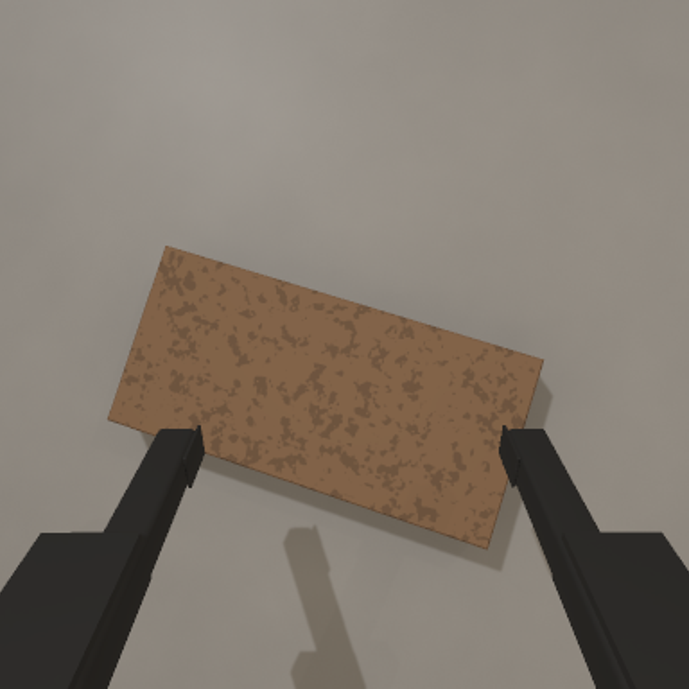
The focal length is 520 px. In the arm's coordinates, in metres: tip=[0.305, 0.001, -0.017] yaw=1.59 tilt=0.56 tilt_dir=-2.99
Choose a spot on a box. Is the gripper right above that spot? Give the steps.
Box: pixel (327, 393)
Going straight down, the gripper lands at: (360, 427)
Offset right in the image ≈ -0.012 m
Offset up in the image ≈ 0.012 m
Image right, in the arm's axes = (cos(yaw), sin(yaw)) = (cos(1.59), sin(1.59)) = (-0.019, 1.000)
Image up, in the arm's axes = (-sin(yaw), cos(yaw)) = (-1.000, -0.019)
Move = offset right * image right + offset up * image up = -0.012 * (-0.019, 1.000) + 0.012 * (-1.000, -0.019) = (-0.012, -0.012) m
Target = tip + move = (0.305, 0.001) + (-0.012, -0.012) = (0.293, -0.011) m
Length of the move = sqrt((-0.012)^2 + (-0.012)^2) = 0.017 m
Lined up (within 0.02 m)? 0.017 < 0.02, so yes
